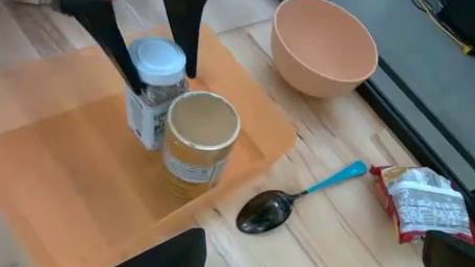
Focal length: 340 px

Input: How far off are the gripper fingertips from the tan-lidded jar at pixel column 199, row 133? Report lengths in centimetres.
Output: around 18.8 cm
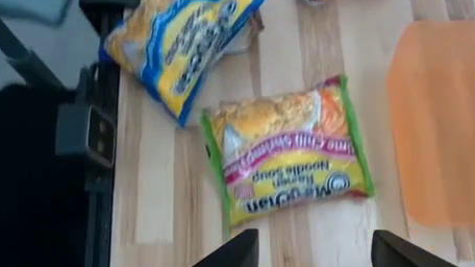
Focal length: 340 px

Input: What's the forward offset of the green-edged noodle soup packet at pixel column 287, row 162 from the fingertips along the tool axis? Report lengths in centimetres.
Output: around 18.5 cm
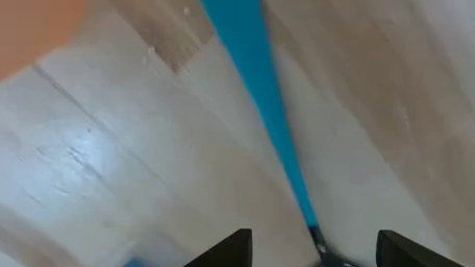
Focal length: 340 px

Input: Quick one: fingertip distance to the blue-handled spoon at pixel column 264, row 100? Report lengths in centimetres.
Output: around 5.7 cm
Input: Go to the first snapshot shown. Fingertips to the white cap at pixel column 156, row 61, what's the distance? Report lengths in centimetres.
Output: around 22.8 cm
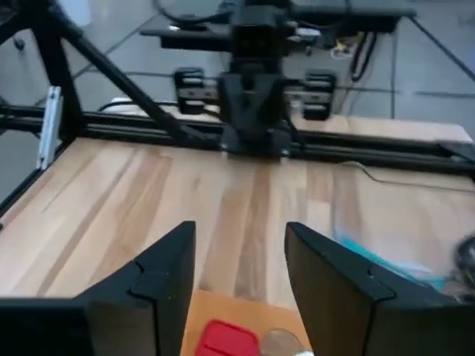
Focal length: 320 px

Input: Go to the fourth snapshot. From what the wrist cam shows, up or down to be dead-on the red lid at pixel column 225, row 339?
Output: down
